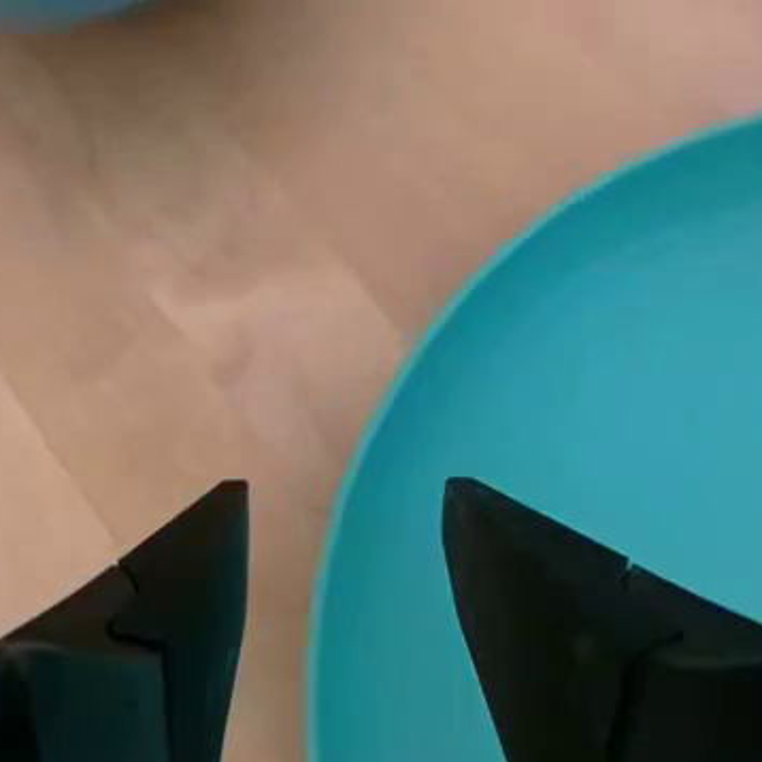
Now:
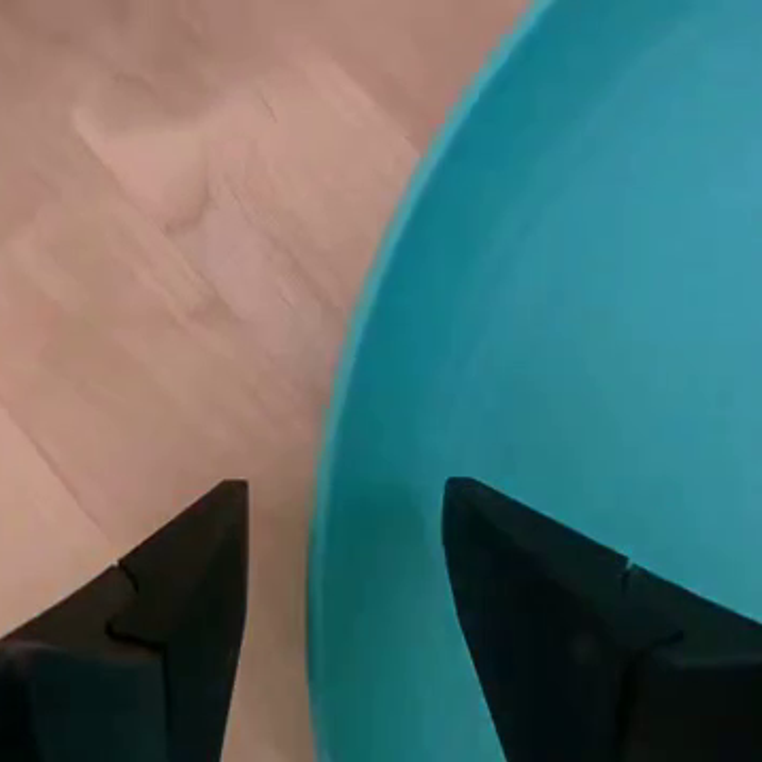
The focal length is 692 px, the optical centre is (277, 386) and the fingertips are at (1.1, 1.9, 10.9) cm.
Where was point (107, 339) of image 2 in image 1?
[167, 455]
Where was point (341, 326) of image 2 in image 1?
[343, 459]
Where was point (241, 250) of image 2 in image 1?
[270, 400]
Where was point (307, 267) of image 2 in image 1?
[318, 417]
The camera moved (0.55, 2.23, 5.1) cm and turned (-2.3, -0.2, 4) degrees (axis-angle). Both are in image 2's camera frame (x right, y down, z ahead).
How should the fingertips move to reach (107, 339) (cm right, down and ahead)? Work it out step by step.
In image 1: (167, 455)
Lens distortion: small
With the camera's turn undone = (167, 455) rotated by (2.3, 0.2, -4) degrees = (174, 434)
Shift in y = 434 - 339 = 95 px
Pixels from centre = 434 - 386 = 48 px
Depth = (focal length * move down - pixels from centre * move ahead) / shift = (692 * 2.23 - 48 * 5.1) / 95 = (1543.16 - 244.8) / 95 = 1298.36 / 95 = 13.7 cm
Right of the camera = (x - centre x) * depth / focal length = (107 - 277) * 13.7 / 692 = -3.4 cm
Down from the camera = (y - centre y) * depth / focal length = (339 - 386) * 13.7 / 692 = -0.9 cm
From the fingertips = (right, down, depth) - fingertips = (-3.4, -0.9, 13.7) - (1.1, 1.9, 10.9) = (-4.5, -2.8, 2.8) cm
Between the fingers? no
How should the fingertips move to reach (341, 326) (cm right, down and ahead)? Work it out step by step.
In image 1: (343, 459)
Lens distortion: small
With the camera's turn undone = (343, 459) rotated by (2.3, 0.2, -4) degrees = (349, 426)
Shift in y = 426 - 326 = 100 px
Pixels from centre = 426 - 386 = 40 px
Depth = (focal length * move down - pixels from centre * move ahead) / shift = (692 * 2.23 - 40 * 5.1) / 100 = (1543.16 - 204) / 100 = 1339.16 / 100 = 13.4 cm
Right of the camera = (x - centre x) * depth / focal length = (341 - 277) * 13.4 / 692 = 1.2 cm
Down from the camera = (y - centre y) * depth / focal length = (326 - 386) * 13.4 / 692 = -1.2 cm
From the fingertips = (right, down, depth) - fingertips = (1.2, -1.2, 13.4) - (1.1, 1.9, 10.9) = (0.1, -3.1, 2.5) cm
Between the fingers? no
